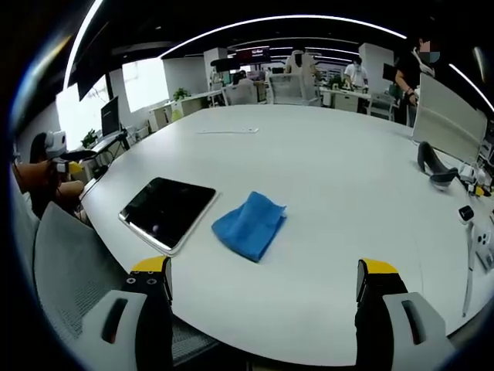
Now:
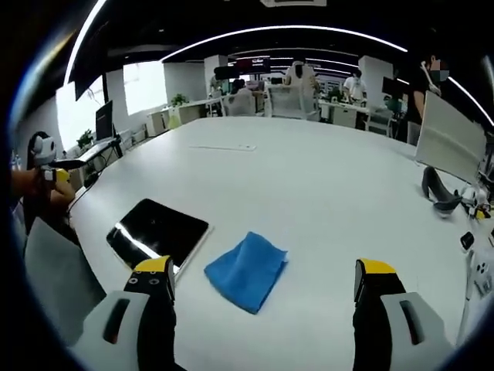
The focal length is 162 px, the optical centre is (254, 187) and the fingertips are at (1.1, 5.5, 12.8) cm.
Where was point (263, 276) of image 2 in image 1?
[264, 228]
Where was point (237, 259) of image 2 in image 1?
[241, 214]
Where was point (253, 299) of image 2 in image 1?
[254, 248]
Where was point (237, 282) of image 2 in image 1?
[240, 234]
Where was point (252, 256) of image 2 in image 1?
[254, 211]
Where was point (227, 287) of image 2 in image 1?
[231, 239]
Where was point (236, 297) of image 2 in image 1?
[239, 247]
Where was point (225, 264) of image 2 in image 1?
[230, 219]
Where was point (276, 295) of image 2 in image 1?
[276, 246]
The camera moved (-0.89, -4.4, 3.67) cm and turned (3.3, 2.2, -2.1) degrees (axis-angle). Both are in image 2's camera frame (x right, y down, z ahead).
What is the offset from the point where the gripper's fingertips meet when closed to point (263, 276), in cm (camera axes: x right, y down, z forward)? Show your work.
Same point in image 1: (264, 228)
Lens distortion: too large to triangulate
Depth by eye ≈ 19.3 cm
Right of the camera ≈ 1.1 cm
Down from the camera ≈ 11.8 cm
Offset = (right, down, depth) - fingertips = (1.1, 11.8, 19.3) - (1.1, 5.5, 12.8) = (0.0, 6.3, 6.5) cm
Between the fingers? no
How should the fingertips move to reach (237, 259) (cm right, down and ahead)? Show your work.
Same point in image 1: (241, 214)
Lens distortion: too large to triangulate
Depth by eye ≈ 20.8 cm
Right of the camera ≈ -2.4 cm
Down from the camera ≈ 9.9 cm
Offset = (right, down, depth) - fingertips = (-2.4, 9.9, 20.8) - (1.1, 5.5, 12.8) = (-3.5, 4.4, 8.0) cm
Between the fingers? no
